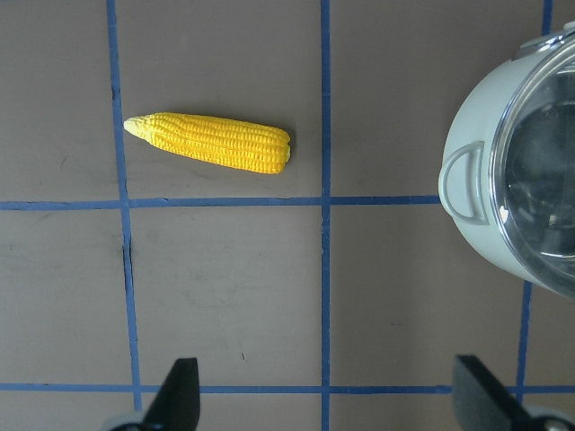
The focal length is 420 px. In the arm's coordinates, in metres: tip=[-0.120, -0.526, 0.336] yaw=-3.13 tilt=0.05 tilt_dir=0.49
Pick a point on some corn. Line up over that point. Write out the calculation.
Corn: pixel (211, 142)
Where the gripper would land: (312, 229)
Error right in the image: about -0.106 m
Error up in the image: about 0.100 m
Image right, in the arm's axes = (cos(yaw), sin(yaw)) = (cos(-3.13), sin(-3.13)) = (-1.000, -0.012)
Image up, in the arm's axes = (-sin(yaw), cos(yaw)) = (0.012, -1.000)
Move = error right * image right + error up * image up = -0.106 * (-1.000, -0.012) + 0.100 * (0.012, -1.000) = (0.107, -0.099) m
New position = tip + move = (-0.120, -0.526) + (0.107, -0.099) = (-0.013, -0.625) m
Length of the move = sqrt(0.107^2 + (-0.099)^2) = 0.146 m
Already lined up (within 0.02 m)? 0.146 >= 0.02, so no
